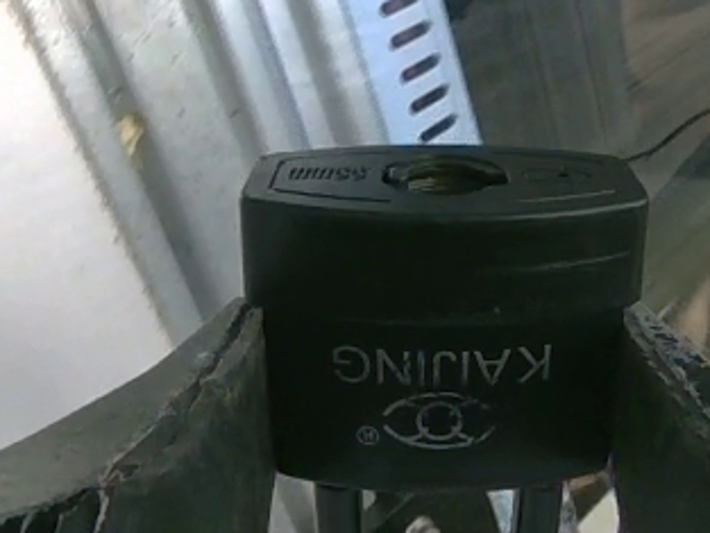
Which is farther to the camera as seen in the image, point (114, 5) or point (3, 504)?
point (114, 5)

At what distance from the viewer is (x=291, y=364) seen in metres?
0.13

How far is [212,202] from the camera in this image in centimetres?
25.7

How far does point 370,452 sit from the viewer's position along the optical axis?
0.13 m

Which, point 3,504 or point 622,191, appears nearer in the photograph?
point 3,504

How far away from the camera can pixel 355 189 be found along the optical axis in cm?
12.3

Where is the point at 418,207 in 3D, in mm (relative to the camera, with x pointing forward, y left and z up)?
(118, -9, 8)

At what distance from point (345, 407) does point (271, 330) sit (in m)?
0.01

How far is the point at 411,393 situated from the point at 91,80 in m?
0.14

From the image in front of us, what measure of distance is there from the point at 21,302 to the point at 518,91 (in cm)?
18.4

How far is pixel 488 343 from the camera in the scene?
0.12 metres

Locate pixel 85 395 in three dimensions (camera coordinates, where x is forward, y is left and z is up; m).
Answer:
(0.242, 0.070, -0.033)

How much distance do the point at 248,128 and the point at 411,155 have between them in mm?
133

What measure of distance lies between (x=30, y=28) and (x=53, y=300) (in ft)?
0.22

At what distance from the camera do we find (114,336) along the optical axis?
9.59 inches

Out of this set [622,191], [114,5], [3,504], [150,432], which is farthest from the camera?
[114,5]

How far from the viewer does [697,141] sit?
1.389ft

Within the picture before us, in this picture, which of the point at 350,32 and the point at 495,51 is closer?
the point at 350,32

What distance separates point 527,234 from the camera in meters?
0.12

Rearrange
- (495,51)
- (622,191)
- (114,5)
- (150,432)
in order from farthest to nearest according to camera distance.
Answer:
(495,51) > (114,5) > (622,191) > (150,432)

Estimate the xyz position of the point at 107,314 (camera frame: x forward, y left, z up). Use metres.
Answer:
(0.242, 0.064, -0.012)

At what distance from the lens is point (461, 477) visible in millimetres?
134

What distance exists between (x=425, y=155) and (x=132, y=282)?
131 mm
